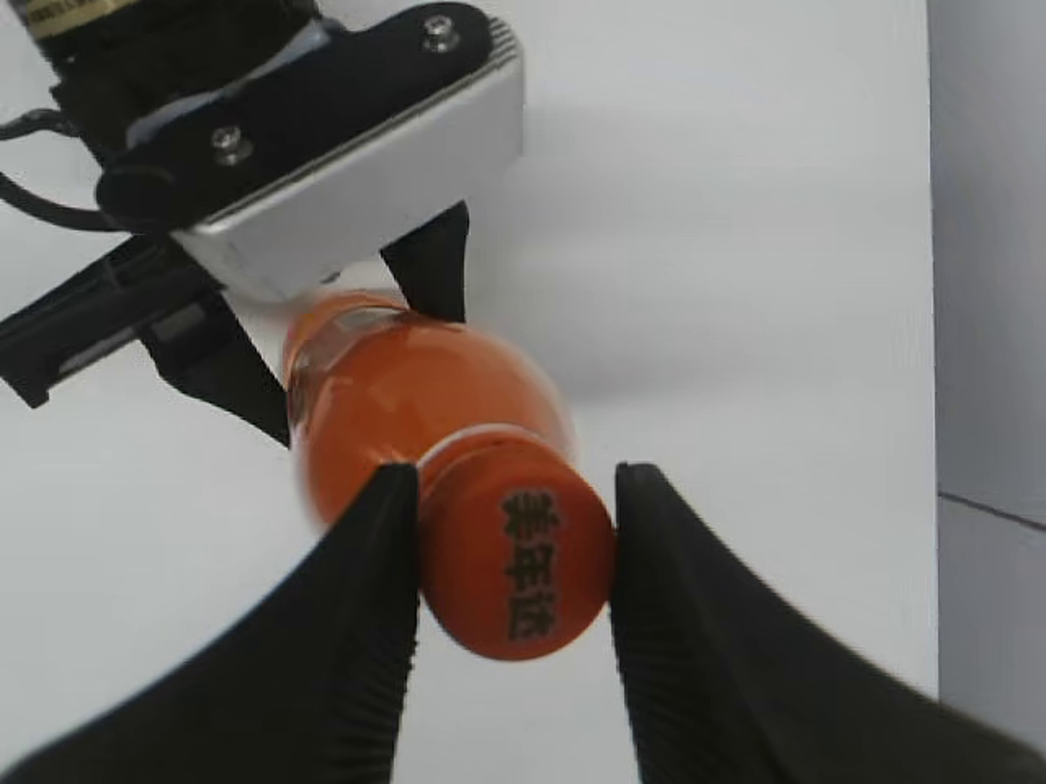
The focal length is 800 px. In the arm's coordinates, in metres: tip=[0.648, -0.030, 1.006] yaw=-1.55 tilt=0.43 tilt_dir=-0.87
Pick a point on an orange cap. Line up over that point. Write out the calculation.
Orange cap: pixel (517, 564)
Where the gripper would land: (519, 530)
Error right in the image: about -0.004 m
Error up in the image: about -0.001 m
Image right, in the arm's axes = (cos(yaw), sin(yaw)) = (cos(-1.55), sin(-1.55)) = (0.021, -1.000)
Image up, in the arm's axes = (-sin(yaw), cos(yaw)) = (1.000, 0.021)
Move = error right * image right + error up * image up = -0.004 * (0.021, -1.000) + (-0.001) * (1.000, 0.021) = (-0.001, 0.004) m
Target = tip + move = (0.648, -0.030) + (-0.001, 0.004) = (0.647, -0.026) m
Distance to move = sqrt((-0.001)^2 + 0.004^2) = 0.004 m
Lined up to begin with (within 0.02 m)? 0.004 < 0.02, so yes
